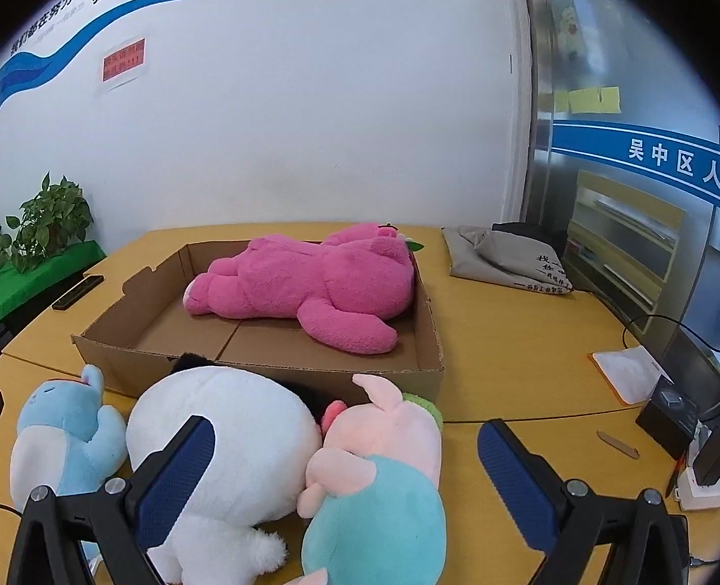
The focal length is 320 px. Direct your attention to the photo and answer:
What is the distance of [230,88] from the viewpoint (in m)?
0.812

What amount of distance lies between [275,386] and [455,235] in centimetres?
74.3

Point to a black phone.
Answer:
(78,292)

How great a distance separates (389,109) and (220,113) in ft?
1.791

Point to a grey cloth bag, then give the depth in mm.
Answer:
[507,260], 667 mm

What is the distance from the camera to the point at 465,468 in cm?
26.3

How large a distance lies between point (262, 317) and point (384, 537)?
0.401m

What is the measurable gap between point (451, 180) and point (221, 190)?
30.40 inches

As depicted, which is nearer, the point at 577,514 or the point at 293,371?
the point at 577,514

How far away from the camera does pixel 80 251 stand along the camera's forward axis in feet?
3.150

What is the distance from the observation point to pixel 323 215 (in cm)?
102.6

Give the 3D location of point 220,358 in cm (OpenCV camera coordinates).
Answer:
(-18.9, 8.7, 39.1)

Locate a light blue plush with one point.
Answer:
(61,437)

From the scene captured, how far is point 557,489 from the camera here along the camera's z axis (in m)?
0.058

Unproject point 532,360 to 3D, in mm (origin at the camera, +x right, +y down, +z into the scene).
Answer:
(262, 97, 417)

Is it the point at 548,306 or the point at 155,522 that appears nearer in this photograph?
the point at 155,522

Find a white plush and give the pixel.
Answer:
(225, 442)

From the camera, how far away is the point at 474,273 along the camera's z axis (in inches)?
25.84

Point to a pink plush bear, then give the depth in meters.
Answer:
[312,284], 0.440 meters

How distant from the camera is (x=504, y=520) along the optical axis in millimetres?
207

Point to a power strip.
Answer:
(702, 483)

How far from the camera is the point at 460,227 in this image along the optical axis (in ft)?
3.014

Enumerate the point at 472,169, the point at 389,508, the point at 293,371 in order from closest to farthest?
the point at 389,508 < the point at 293,371 < the point at 472,169
